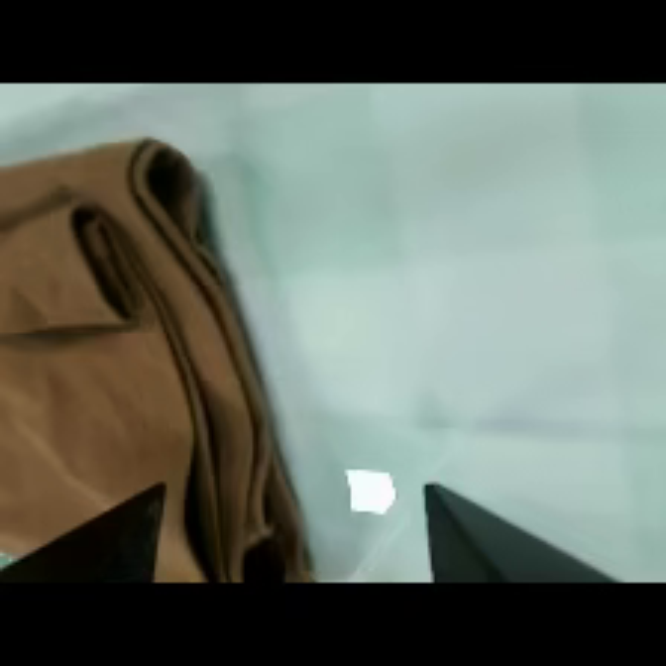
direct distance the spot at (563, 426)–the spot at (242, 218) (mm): 100
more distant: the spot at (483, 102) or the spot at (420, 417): spot at (420, 417)
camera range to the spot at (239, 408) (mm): 203
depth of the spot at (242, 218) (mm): 188
